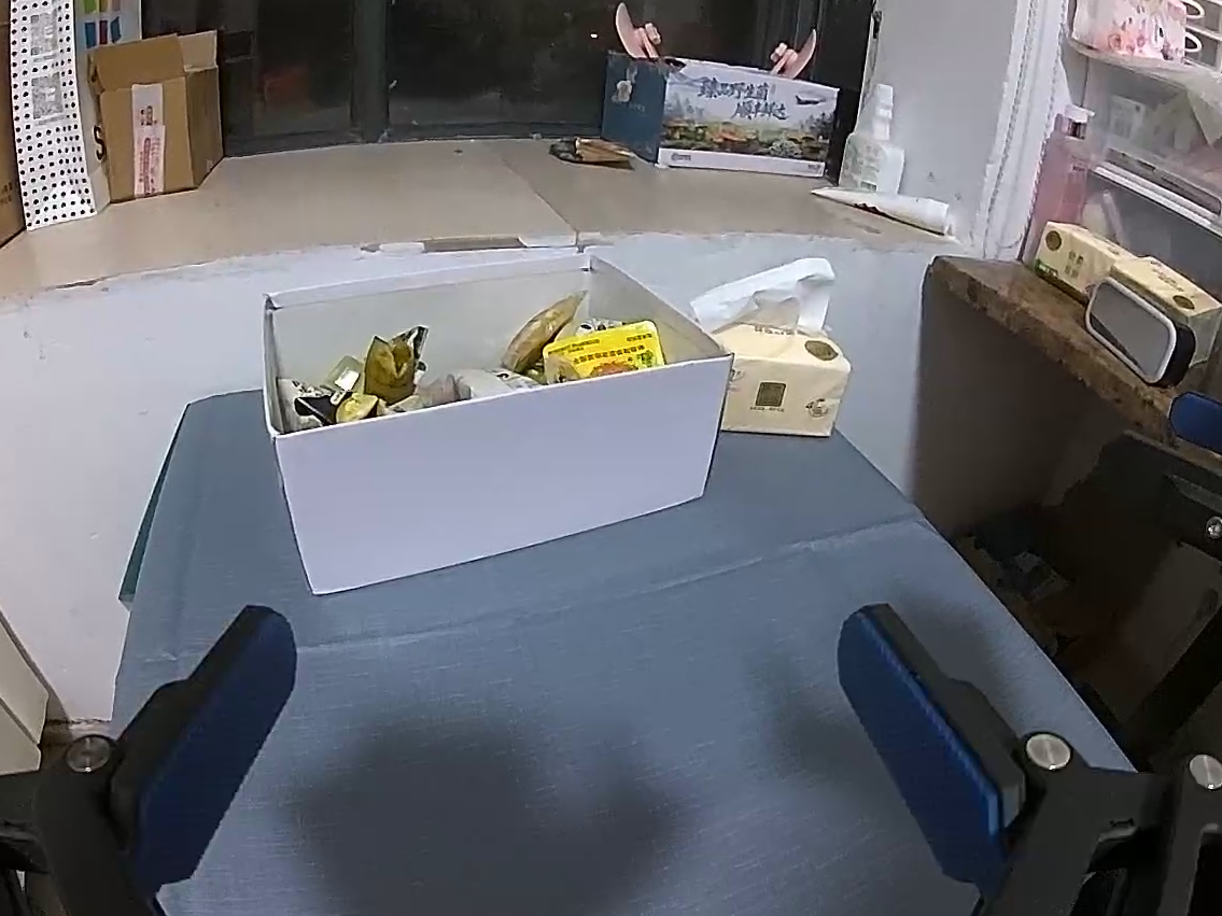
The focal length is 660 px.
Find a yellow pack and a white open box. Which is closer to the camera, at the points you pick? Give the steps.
Yellow pack: pixel (606, 354), depth ~ 49.2 cm
White open box: pixel (499, 476), depth ~ 38.7 cm
Compare the depths: 38.7 < 49.2
Closer to the camera: white open box
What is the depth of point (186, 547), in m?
0.398
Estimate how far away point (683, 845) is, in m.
0.264
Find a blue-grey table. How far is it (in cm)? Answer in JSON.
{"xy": [585, 750], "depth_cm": 30.9}
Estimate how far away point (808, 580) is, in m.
0.420
